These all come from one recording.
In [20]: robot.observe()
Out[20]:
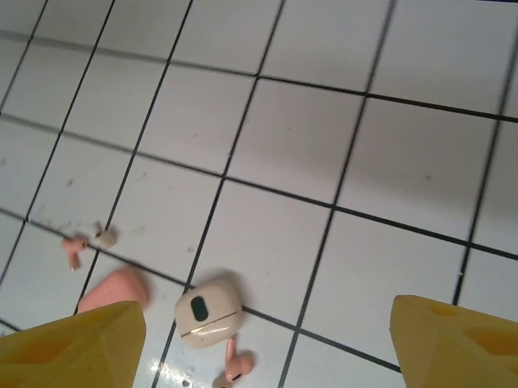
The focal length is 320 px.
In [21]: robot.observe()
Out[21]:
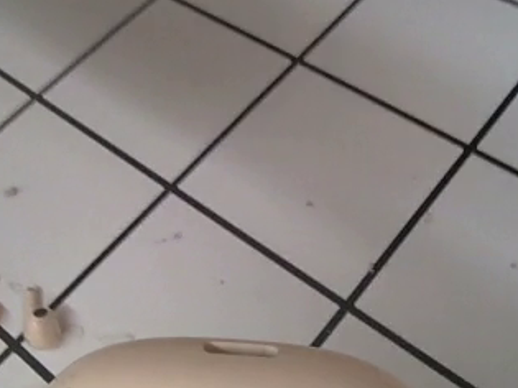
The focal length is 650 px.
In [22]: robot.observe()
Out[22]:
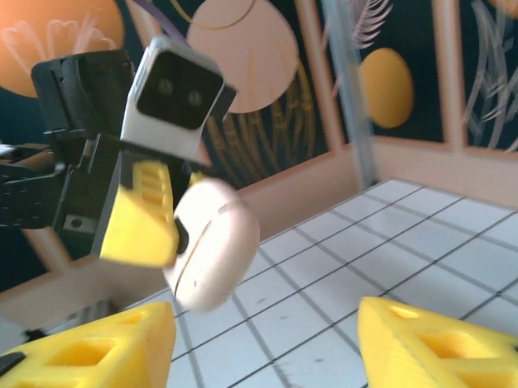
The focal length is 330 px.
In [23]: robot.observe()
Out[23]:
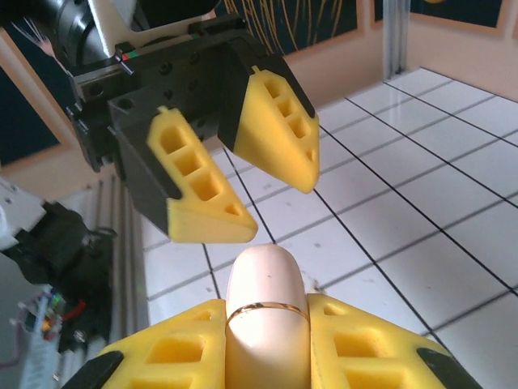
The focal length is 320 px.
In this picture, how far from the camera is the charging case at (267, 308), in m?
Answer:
0.075 m.
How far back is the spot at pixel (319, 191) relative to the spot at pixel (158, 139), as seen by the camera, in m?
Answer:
0.401 m.
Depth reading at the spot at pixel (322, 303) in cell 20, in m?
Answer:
0.247 m.
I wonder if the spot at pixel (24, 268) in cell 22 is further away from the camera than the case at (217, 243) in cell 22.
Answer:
Yes.
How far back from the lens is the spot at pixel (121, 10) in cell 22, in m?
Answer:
0.604 m.
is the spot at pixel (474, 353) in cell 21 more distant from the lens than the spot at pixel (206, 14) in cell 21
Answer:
No.
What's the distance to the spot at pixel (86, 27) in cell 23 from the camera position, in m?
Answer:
0.156 m.
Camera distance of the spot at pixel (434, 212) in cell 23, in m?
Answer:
0.438 m.
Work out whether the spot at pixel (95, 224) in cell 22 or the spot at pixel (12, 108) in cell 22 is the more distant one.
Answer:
The spot at pixel (12, 108) in cell 22.
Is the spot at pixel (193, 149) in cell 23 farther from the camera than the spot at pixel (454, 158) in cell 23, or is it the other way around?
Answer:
The spot at pixel (454, 158) in cell 23.
